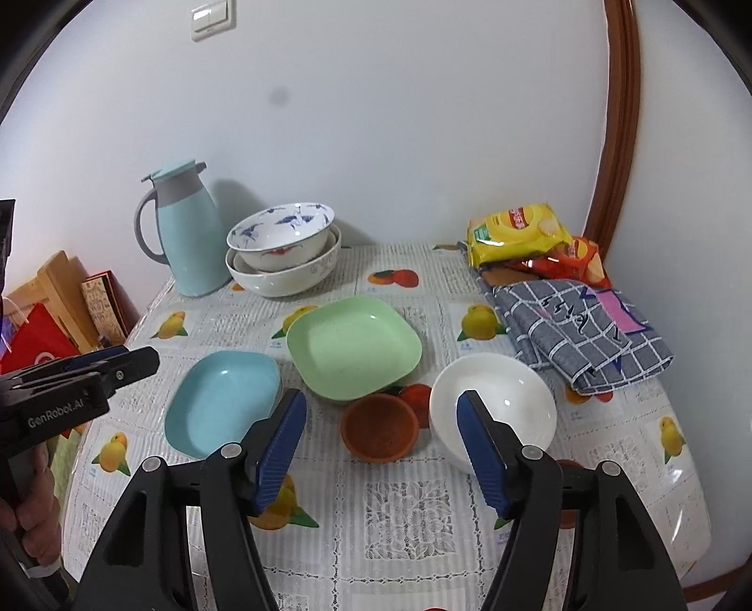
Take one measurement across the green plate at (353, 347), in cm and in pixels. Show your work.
True size ≈ 14.5 cm
Edge pixels: (297, 369), (408, 325)
Size in the image = √((408 - 297)² + (369 - 325)²) = 119 px
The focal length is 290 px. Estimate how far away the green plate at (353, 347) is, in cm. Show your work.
Depth = focal length × true size / size in the image = 290 × 14.5 / 119 = 35.3 cm
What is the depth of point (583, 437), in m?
0.25
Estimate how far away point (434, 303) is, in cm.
41.8
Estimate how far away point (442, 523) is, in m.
0.21
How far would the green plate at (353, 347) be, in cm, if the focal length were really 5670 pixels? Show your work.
Depth = focal length × true size / size in the image = 5670 × 14.5 / 119 = 690.9 cm
